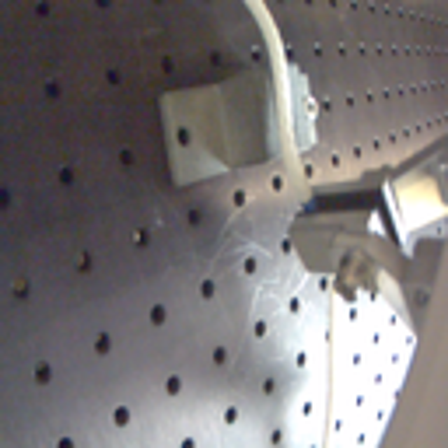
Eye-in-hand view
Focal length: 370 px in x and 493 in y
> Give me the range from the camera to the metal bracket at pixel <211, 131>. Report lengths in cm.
That's 15.4 cm.
